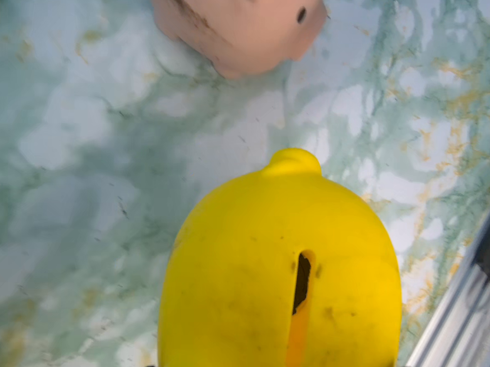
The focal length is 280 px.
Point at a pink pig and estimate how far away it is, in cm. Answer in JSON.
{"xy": [250, 28], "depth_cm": 15.7}
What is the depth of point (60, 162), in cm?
18.4
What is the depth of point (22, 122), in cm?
17.7
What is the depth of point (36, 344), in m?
0.179
